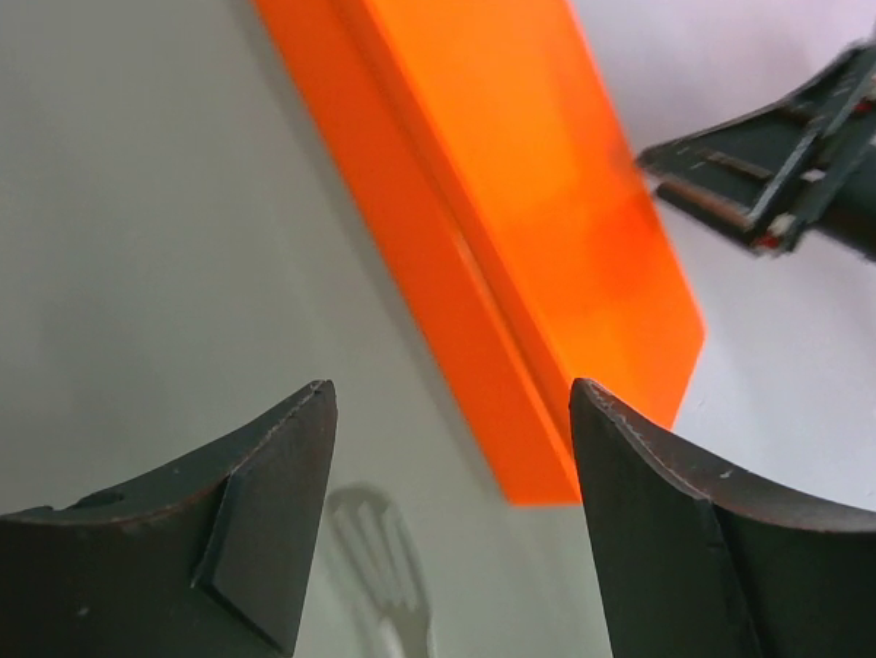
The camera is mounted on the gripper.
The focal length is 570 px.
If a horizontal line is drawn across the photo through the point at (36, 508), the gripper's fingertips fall above it.
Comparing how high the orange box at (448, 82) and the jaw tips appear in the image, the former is higher.
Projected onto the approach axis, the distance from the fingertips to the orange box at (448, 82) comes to 158 millimetres.
